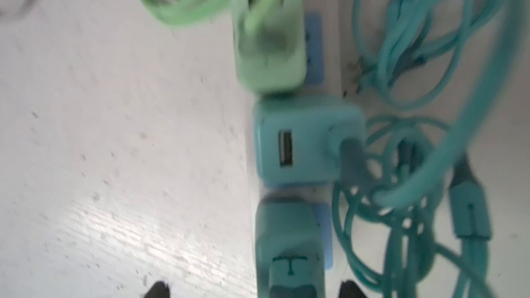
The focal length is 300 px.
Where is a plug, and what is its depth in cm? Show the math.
Pixel: (270, 53)
Edges: (234, 32), (304, 28)
Apparent size = √((304 - 234)² + (32 - 28)²) = 70 px
Actual size ≈ 2.5 cm
Distance from the camera = focal length × actual size / apparent size = 300 × 2.5 / 70 = 10.7 cm
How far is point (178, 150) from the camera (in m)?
0.184
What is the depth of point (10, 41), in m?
0.185
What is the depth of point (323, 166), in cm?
10.6
